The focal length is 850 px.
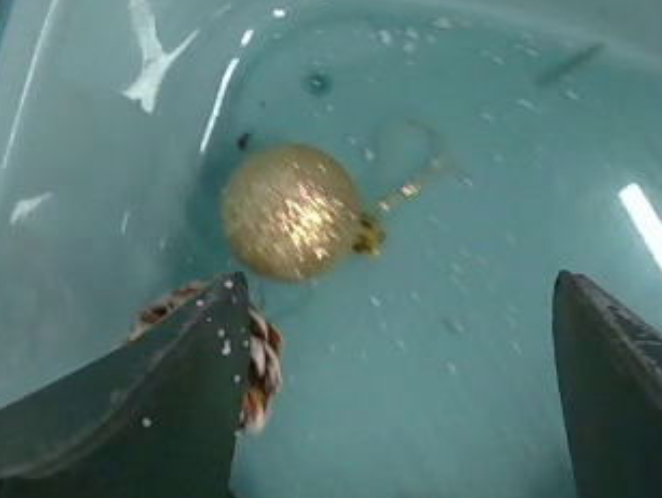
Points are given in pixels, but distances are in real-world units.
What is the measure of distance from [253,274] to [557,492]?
0.114 metres

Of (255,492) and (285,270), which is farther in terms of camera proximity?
(255,492)

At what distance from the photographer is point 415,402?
0.840 feet

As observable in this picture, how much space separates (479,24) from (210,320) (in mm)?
160

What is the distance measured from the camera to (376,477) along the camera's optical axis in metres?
0.257

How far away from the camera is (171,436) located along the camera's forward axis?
0.339 feet

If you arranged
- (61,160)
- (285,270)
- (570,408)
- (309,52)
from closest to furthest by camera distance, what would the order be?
(570,408) → (61,160) → (285,270) → (309,52)

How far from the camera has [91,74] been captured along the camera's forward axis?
0.633ft

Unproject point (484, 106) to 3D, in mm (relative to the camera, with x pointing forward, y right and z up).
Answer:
(252, 47, 43)

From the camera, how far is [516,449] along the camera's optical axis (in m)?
0.257

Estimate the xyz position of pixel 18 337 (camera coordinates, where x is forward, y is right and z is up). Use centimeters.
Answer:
(19.9, -7.0, -2.0)

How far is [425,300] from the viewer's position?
0.255 meters

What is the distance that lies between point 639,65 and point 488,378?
10.6cm

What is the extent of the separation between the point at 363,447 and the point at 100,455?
18.3 centimetres

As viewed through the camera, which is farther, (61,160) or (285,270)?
(285,270)

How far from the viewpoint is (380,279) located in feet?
0.834

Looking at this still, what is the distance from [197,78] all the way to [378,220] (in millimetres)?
67

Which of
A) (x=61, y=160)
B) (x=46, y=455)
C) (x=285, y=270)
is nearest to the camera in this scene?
(x=46, y=455)

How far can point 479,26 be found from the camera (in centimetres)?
24.9

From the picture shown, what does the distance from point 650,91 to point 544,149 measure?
0.038 metres

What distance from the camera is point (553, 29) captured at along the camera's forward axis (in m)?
0.246

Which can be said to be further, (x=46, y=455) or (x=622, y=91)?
(x=622, y=91)

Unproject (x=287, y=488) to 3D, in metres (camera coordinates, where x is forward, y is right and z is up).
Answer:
(0.257, -0.012, -0.071)
